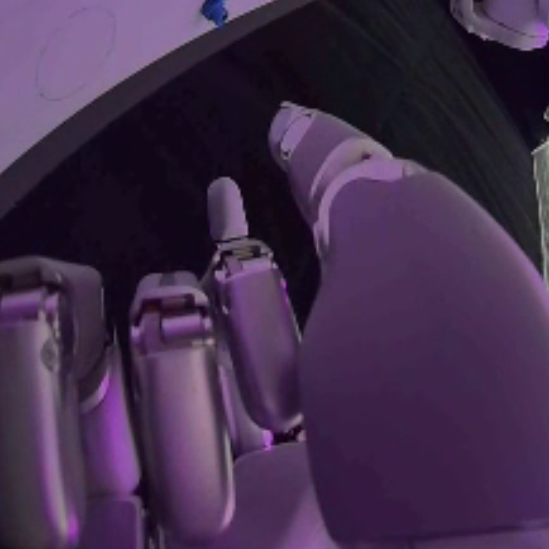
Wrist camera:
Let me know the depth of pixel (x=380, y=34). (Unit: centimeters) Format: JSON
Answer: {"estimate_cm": 143.5}
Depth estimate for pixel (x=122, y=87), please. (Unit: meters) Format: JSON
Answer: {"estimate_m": 0.303}
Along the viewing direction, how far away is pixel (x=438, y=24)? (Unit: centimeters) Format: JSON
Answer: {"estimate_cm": 194.0}
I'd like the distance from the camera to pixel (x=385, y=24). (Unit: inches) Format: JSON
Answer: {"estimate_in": 59.1}
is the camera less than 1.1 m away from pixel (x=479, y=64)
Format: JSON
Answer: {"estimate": false}
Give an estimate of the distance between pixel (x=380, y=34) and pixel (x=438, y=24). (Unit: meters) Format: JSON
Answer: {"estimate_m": 0.938}
